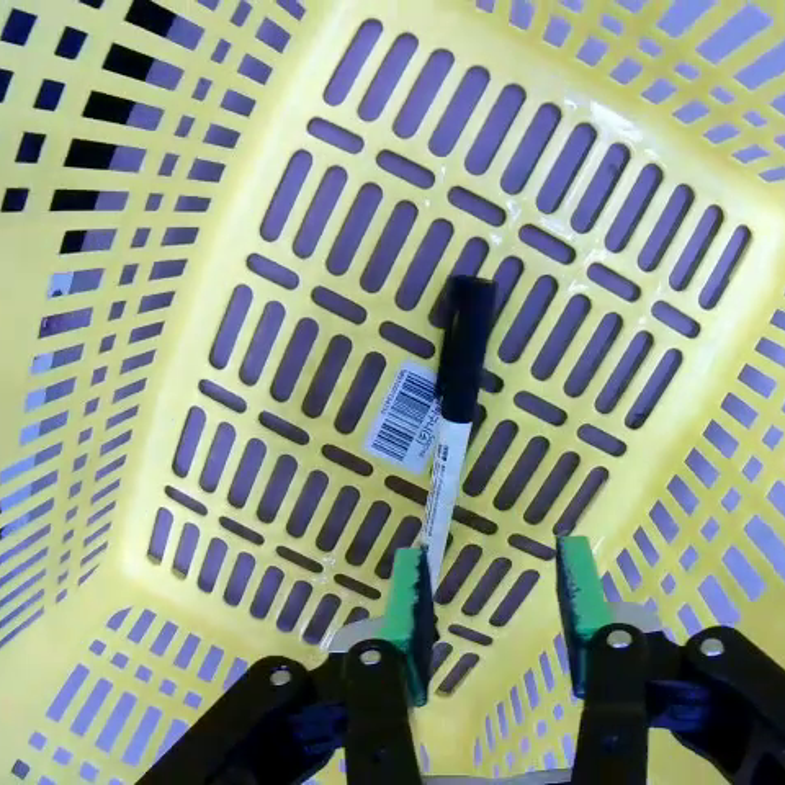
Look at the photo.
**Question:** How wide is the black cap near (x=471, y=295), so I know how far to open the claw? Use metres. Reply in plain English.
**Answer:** The physical width of the black cap near (x=471, y=295) comes out to 0.014 m.

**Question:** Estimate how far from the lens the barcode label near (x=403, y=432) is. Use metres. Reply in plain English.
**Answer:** The barcode label near (x=403, y=432) sits 0.221 m from the camera.

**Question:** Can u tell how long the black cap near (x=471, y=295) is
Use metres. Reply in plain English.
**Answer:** Judging from the image, the black cap near (x=471, y=295) is about 0.050 m long.

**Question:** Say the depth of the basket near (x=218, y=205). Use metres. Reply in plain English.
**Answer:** Seen from the camera, the basket near (x=218, y=205) lies at a depth of 0.188 m.

